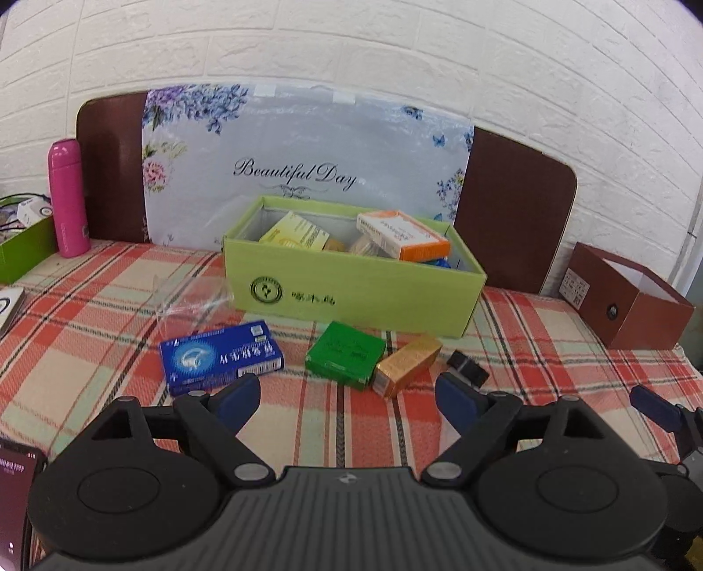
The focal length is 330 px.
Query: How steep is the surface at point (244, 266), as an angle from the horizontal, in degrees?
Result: 90
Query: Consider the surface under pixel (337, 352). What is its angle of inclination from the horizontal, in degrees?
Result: 1
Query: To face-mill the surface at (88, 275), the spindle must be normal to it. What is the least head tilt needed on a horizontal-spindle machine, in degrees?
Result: 90
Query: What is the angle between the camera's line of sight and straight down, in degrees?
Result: 59
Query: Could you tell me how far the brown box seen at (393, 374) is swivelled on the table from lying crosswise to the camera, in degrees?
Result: 44
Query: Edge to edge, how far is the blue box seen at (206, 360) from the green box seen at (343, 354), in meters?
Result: 0.022
